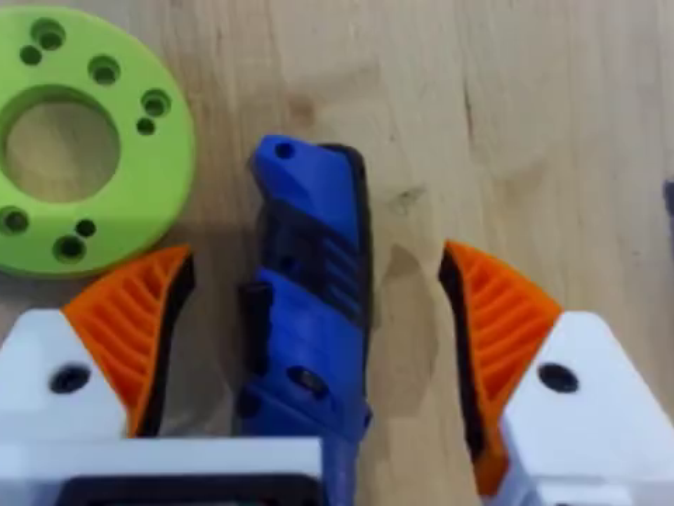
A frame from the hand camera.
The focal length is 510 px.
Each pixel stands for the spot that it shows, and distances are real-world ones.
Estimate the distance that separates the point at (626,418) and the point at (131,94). around 0.175 metres
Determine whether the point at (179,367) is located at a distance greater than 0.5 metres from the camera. no
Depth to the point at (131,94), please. around 0.169 metres
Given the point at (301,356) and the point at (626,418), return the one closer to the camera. the point at (626,418)
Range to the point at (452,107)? around 0.247 metres
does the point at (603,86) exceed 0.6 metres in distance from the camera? no
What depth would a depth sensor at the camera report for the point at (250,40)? around 0.204 metres
